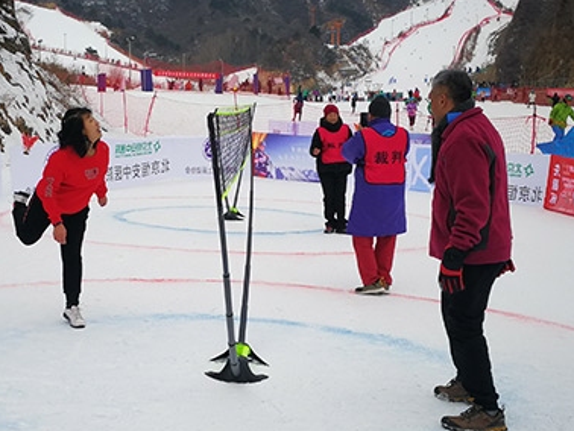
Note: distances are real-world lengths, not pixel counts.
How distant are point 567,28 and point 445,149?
74.3m

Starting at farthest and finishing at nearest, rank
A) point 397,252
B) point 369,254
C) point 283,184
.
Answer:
point 283,184 > point 397,252 > point 369,254

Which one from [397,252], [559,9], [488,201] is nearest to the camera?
[488,201]

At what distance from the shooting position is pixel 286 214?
14375 millimetres

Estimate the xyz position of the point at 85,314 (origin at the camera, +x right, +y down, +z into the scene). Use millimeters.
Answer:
(-1808, 891, 6934)

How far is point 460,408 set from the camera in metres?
4.96

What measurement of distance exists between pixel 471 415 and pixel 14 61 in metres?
29.6

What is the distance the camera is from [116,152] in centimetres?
1900

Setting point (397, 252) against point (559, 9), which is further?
point (559, 9)

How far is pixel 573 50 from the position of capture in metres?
69.5

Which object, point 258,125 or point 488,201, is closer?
point 488,201

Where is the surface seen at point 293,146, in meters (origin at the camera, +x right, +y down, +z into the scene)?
(0.14, -1.75, 20.73)

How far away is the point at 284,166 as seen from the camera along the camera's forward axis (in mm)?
20859

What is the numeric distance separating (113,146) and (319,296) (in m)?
12.3

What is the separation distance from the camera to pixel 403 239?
1204cm

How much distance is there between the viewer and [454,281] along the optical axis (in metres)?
4.44

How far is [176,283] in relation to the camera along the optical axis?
27.7 feet

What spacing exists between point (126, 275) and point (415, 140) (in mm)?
14329

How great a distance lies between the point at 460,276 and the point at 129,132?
115 feet

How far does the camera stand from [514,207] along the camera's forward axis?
16493 millimetres

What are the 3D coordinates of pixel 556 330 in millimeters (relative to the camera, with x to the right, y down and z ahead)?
(2302, 1002, 7101)

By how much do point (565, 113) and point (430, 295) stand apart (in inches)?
649

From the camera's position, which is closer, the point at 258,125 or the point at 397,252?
the point at 397,252
